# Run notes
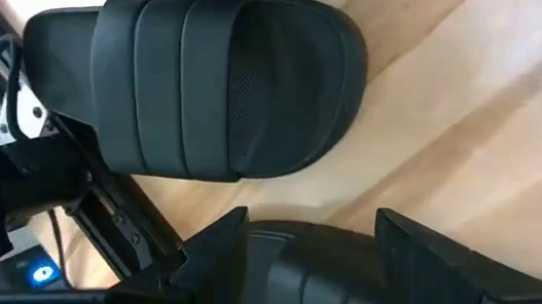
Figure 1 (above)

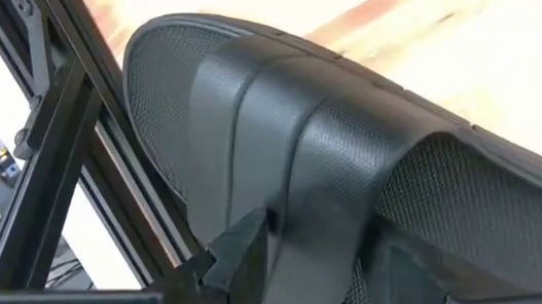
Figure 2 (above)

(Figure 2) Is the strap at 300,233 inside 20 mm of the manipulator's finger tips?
Yes.
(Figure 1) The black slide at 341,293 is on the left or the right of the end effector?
Pretty sure it's right.
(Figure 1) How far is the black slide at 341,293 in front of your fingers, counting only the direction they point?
I'd say 31 mm.
